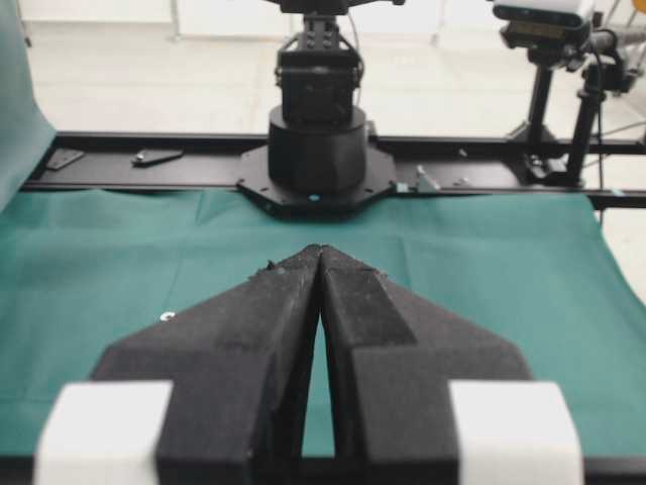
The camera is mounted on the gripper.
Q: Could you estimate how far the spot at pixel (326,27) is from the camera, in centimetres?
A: 62.7 centimetres
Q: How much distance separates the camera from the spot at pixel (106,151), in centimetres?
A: 77.1 centimetres
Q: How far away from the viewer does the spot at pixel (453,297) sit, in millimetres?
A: 561 millimetres
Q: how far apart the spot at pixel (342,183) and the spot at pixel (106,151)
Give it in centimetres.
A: 29.9 centimetres
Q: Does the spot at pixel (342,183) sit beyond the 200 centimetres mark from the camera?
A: no
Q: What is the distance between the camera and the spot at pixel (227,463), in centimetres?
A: 5.1 centimetres
